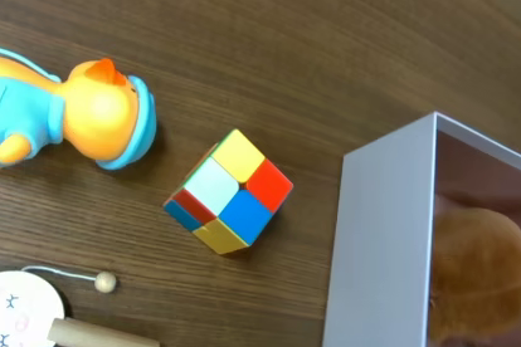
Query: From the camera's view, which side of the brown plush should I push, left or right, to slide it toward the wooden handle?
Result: right
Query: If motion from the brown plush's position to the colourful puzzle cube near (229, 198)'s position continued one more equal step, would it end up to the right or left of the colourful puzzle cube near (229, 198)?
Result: left
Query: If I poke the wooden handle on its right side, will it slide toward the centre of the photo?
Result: no
